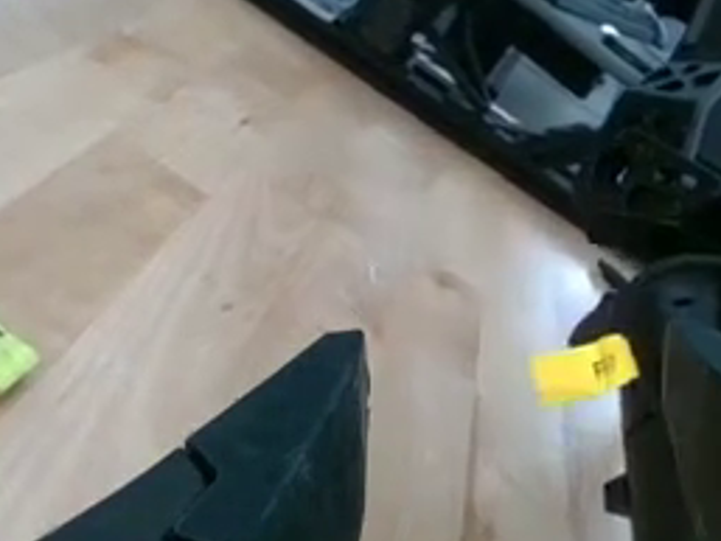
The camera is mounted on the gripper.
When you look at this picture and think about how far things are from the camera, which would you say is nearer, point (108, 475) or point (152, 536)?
Point (152, 536)
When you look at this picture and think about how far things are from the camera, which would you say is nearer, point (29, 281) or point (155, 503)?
Point (155, 503)
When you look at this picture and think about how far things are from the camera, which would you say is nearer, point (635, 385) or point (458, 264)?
Point (635, 385)
